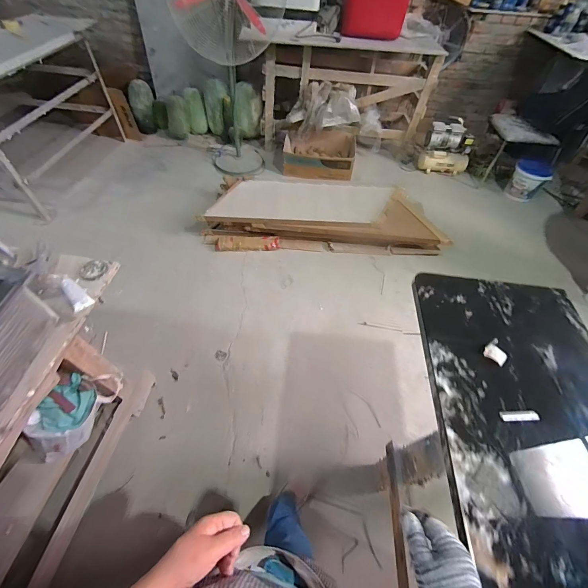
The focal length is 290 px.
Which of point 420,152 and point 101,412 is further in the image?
point 420,152

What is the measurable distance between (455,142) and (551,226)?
3.155 ft

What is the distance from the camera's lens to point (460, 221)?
234.6cm

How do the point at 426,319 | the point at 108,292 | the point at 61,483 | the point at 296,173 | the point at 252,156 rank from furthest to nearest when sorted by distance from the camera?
the point at 252,156 > the point at 296,173 > the point at 108,292 > the point at 61,483 > the point at 426,319

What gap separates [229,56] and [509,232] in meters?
2.342

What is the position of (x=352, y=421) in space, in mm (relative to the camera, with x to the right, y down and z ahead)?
(271, 586, 1355)

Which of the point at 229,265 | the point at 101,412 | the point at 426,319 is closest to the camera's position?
the point at 426,319

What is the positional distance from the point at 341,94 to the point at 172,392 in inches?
91.56

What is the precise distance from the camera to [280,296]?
5.799 feet

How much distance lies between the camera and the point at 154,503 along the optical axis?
3.696ft

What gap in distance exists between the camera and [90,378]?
3.209 ft

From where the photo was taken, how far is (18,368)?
61.2 cm

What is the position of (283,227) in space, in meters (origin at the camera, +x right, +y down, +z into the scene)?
(-0.072, -0.441, 1.945)

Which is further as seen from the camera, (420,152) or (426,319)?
(420,152)

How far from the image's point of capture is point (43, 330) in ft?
2.194

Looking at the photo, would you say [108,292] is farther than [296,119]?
No

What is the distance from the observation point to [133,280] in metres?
1.708

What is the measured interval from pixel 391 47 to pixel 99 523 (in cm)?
314.4

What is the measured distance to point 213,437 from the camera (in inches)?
50.13

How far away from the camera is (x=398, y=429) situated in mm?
1317

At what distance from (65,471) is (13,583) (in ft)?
0.967

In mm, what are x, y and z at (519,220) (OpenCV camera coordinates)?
(1725, -562, 2249)

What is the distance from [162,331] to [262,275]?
0.653 m
